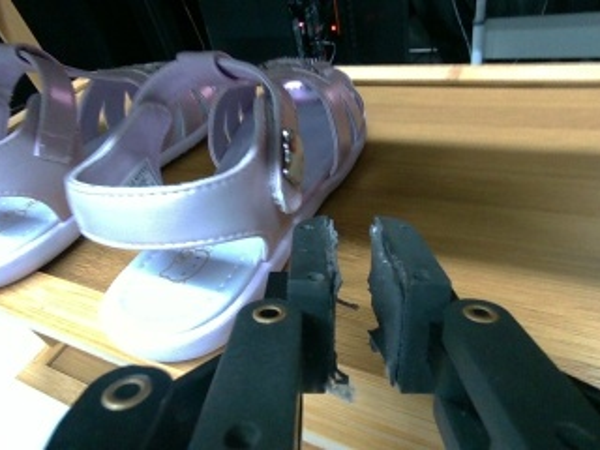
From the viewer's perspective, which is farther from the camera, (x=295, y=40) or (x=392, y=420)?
(x=295, y=40)

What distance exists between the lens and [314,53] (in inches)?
75.04

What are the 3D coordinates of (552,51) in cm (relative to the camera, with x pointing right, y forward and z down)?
(96.3, 151.2, -66.3)

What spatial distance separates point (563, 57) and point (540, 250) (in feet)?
5.842

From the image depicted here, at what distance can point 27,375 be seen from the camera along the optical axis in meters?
0.373

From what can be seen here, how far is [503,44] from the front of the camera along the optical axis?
1549 mm

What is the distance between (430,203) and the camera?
167mm

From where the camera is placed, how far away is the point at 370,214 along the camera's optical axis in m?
0.170

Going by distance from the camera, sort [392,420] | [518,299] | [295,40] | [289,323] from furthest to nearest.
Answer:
[295,40] → [518,299] → [392,420] → [289,323]

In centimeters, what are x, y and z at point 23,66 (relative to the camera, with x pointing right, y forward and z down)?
(-12.4, 18.6, -7.1)

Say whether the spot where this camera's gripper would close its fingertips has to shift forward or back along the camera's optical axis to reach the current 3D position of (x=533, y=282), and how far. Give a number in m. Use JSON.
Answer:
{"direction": "forward", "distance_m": 0.018}

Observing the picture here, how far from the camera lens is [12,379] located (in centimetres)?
38.3

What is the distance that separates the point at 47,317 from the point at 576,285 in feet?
0.611

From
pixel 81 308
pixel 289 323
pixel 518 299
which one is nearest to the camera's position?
pixel 289 323

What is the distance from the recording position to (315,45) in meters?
1.908

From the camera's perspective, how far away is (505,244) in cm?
14.3

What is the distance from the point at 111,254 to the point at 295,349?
0.142m

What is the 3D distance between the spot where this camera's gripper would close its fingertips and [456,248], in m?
0.057

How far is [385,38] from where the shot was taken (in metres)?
1.719

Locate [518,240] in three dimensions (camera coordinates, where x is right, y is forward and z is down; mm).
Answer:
(79, 143, 6)

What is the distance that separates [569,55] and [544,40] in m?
0.112

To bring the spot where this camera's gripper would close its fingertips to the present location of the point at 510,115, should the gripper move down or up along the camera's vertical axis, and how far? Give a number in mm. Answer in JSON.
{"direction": "up", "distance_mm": 62}

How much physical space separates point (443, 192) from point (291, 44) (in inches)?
60.58

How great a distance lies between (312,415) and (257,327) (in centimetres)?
5.4

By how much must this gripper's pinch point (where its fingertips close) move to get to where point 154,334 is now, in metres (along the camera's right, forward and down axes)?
(-0.054, 0.004, 0.025)

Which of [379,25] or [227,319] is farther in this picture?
[379,25]
